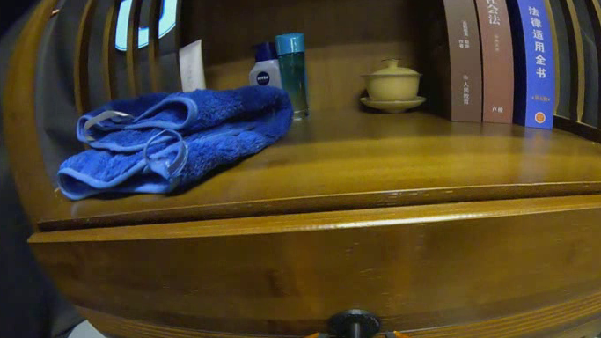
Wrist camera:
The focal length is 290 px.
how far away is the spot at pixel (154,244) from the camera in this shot 123 mm
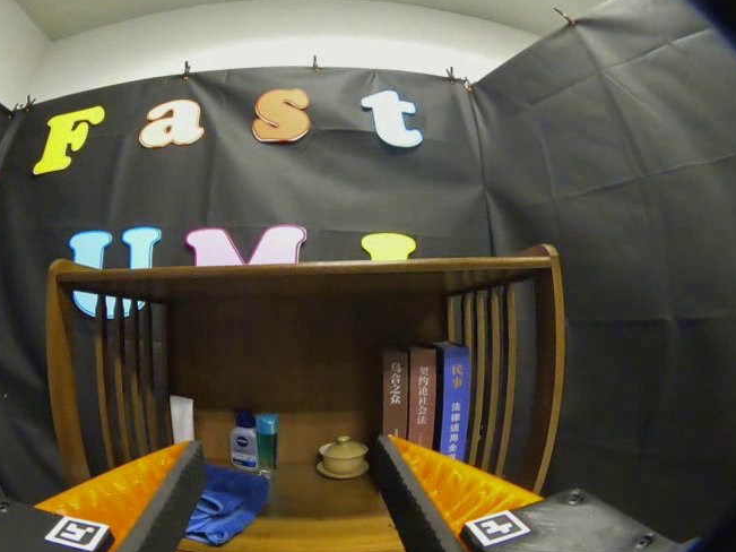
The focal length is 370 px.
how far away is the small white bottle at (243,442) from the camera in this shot 562 mm
